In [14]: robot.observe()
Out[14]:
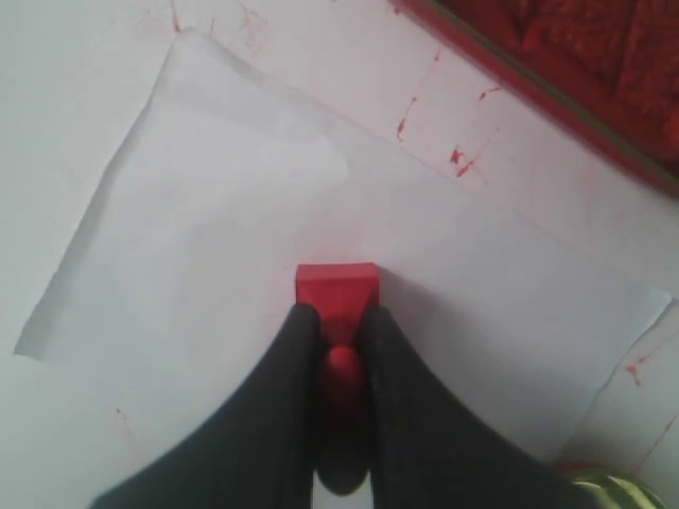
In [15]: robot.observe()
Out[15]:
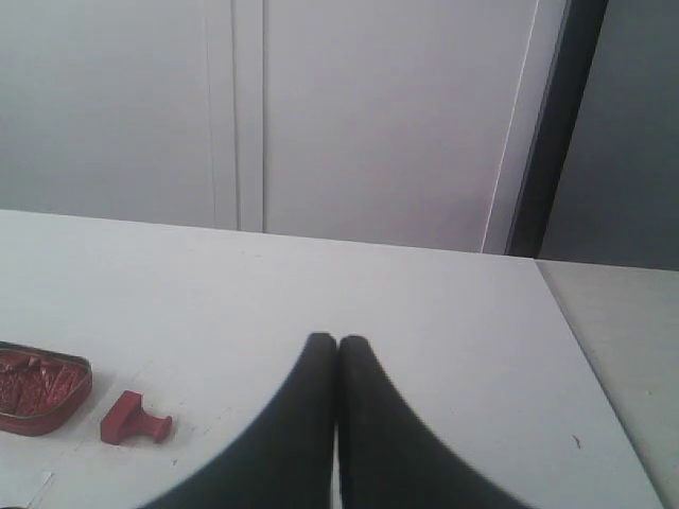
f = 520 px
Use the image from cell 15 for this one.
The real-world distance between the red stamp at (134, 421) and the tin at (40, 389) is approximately 3.7 inches.
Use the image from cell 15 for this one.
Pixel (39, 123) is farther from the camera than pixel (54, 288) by 15.9 inches.
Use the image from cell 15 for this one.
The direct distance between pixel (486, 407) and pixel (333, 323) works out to 8.0 inches.
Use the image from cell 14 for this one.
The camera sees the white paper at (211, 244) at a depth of 5.3 inches.
